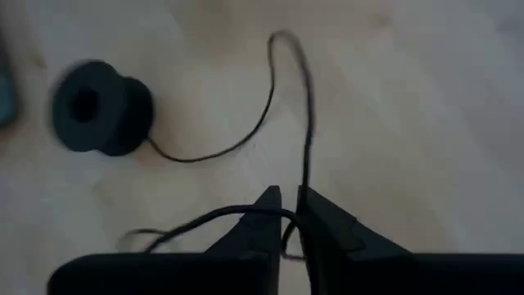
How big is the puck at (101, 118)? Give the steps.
Actual size ~ 5.9 cm
Edge pixels: (97, 150), (108, 64)
Size in pixels = sqrt((108 - 97)**2 + (150 - 64)**2) = 87 px
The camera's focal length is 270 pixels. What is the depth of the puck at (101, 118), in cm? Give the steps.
Depth = focal length * actual size / size in pixels = 270 * 5.9 / 87 = 18.3 cm
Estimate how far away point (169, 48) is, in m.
0.216
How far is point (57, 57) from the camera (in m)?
0.243
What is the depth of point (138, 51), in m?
0.222
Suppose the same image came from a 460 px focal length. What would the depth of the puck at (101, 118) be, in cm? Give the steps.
Depth = focal length * actual size / size in pixels = 460 * 5.9 / 87 = 31.2 cm
